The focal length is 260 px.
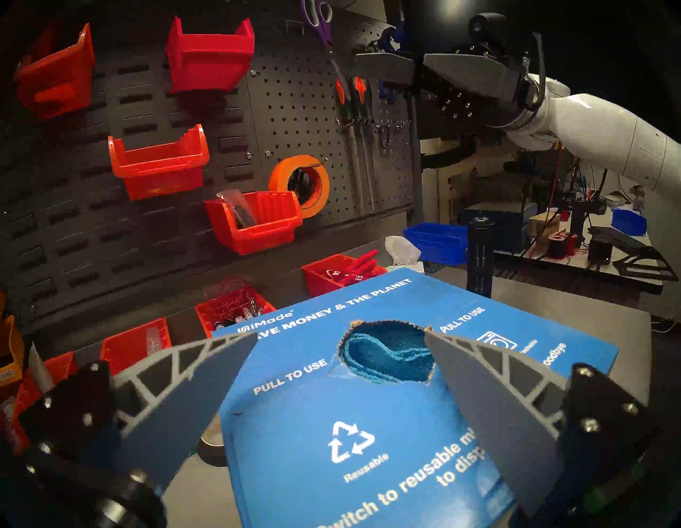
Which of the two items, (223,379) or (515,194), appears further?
(515,194)

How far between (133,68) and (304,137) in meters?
0.328

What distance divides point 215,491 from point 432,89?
0.527 metres

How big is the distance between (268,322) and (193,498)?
11.39 inches

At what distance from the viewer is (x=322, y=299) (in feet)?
0.684

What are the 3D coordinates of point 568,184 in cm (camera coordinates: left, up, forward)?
(-136.9, 48.4, 133.2)

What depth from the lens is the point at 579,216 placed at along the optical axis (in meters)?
0.770

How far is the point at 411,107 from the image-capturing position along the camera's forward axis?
0.697m

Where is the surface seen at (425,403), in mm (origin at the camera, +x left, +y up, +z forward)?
(-36, -58, 103)

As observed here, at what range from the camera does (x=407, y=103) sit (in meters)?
0.685

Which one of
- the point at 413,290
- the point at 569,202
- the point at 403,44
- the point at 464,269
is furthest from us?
the point at 569,202

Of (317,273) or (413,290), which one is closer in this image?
(413,290)

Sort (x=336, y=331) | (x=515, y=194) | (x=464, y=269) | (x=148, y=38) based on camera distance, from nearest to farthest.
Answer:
(x=336, y=331)
(x=148, y=38)
(x=464, y=269)
(x=515, y=194)

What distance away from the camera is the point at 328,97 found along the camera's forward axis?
53.6cm

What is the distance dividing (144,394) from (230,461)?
52 mm

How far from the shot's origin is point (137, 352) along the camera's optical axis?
36.3 centimetres

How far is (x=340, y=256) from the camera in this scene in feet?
1.872

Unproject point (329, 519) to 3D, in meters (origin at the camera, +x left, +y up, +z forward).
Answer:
(0.003, -0.077, 0.065)

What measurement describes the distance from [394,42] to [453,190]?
2.081 feet

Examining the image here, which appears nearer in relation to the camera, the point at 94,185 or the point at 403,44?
the point at 94,185

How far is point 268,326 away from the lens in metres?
0.179

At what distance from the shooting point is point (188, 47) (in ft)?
0.838

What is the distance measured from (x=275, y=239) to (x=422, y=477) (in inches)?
13.18
